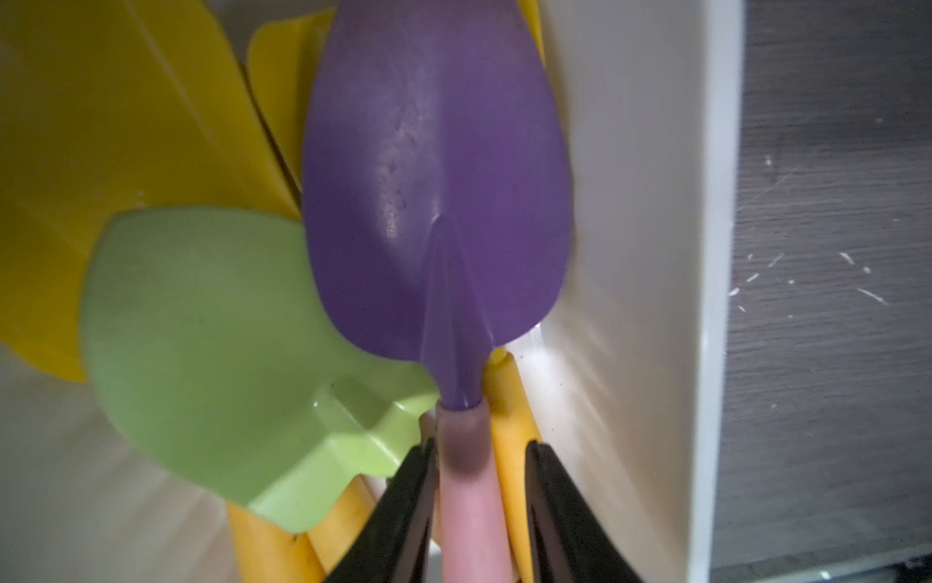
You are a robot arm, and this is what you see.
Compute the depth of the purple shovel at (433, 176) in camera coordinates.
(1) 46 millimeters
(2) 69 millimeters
(2)
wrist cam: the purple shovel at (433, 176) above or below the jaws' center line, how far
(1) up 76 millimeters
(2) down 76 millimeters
(1)
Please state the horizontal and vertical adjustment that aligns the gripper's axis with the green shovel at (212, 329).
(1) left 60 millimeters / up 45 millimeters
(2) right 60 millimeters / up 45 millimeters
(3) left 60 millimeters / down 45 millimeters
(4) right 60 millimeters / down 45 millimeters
(1)
